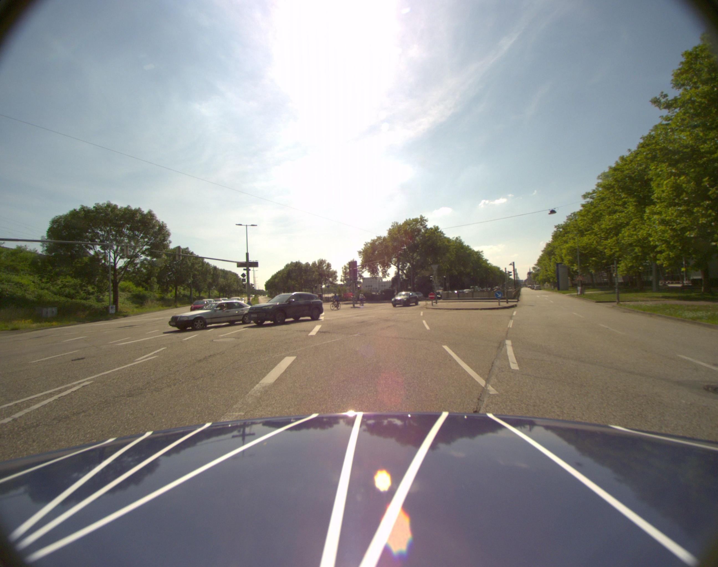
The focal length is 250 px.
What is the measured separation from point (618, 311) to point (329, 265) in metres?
48.1

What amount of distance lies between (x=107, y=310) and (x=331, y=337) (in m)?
31.9

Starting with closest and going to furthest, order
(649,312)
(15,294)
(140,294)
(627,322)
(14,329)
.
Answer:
(627,322), (649,312), (14,329), (15,294), (140,294)

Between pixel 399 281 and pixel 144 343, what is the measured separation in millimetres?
43096

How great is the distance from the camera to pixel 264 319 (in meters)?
12.2

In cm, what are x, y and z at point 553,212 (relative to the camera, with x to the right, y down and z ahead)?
(1720, -658, 2246)

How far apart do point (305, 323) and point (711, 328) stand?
1663 centimetres

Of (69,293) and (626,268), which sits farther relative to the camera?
(69,293)

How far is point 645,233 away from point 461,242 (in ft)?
202

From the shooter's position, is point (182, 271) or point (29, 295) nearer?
point (29, 295)

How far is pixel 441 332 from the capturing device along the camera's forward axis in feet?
31.6

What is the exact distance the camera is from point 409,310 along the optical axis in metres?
23.0

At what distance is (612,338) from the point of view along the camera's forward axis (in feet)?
27.4

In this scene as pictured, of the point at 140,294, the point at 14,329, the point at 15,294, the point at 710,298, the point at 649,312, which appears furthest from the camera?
the point at 140,294

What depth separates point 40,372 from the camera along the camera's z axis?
5963mm

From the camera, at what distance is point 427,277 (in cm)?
6433

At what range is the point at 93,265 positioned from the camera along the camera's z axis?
27.9 metres

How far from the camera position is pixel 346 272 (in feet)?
158

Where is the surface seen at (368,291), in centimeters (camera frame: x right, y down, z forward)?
(170, 116, 5205)

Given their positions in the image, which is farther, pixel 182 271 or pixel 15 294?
pixel 182 271

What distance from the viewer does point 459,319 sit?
13.9m

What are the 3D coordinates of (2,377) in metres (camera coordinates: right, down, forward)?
(-8.12, 2.06, 5.71)

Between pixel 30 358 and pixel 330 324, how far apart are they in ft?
33.5
